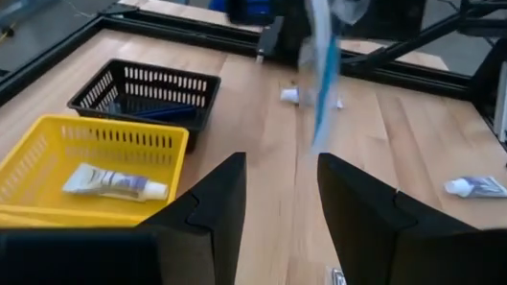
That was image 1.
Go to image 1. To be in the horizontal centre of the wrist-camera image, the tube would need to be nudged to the right.
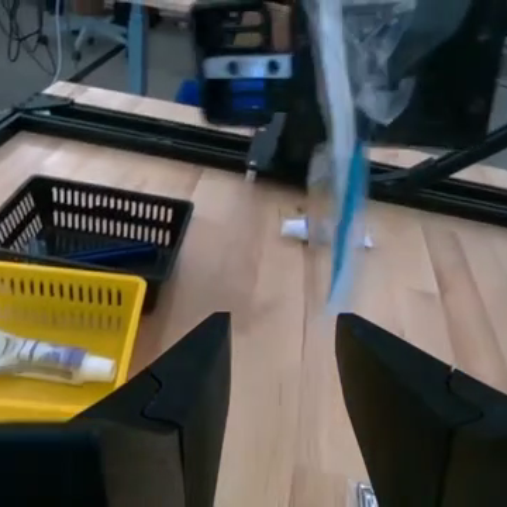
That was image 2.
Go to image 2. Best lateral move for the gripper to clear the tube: right.
